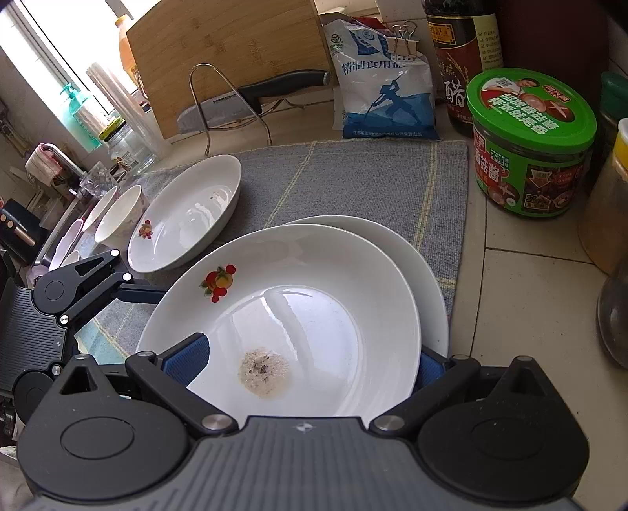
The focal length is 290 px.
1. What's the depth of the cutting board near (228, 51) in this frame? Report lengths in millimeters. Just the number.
317
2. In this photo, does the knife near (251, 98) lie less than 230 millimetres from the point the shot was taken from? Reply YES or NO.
NO.
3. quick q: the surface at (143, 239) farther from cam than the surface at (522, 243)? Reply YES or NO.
YES.
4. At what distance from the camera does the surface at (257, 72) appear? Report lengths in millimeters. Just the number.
327
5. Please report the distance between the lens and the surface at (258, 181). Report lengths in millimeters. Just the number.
338
